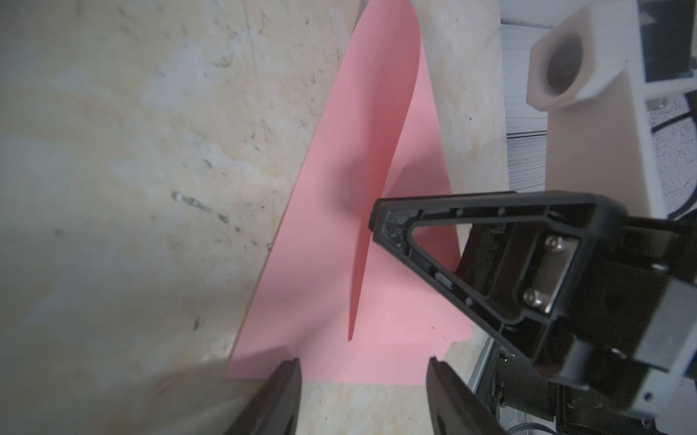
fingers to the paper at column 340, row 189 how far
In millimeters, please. 72mm from the fingertips.
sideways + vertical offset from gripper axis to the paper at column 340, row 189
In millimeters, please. Shift 7mm to the left and 51mm up.
